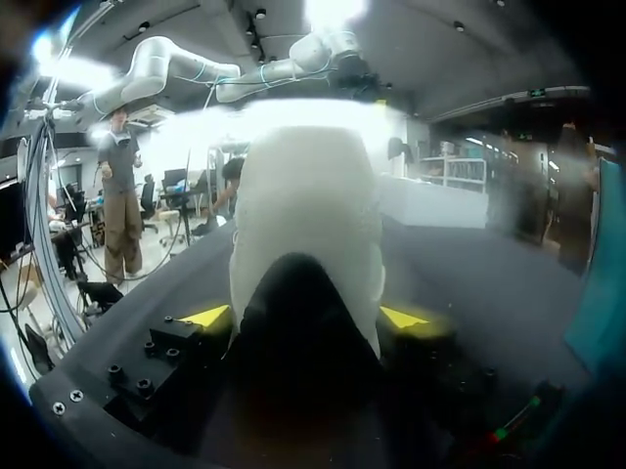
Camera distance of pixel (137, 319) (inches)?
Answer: 4.5 in
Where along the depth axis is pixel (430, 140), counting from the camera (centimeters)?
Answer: 428.3 cm
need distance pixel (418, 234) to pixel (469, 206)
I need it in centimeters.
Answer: 22.7 cm
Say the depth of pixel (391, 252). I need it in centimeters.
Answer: 26.5 cm
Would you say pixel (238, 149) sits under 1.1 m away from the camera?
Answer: no
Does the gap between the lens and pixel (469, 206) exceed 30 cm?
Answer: yes
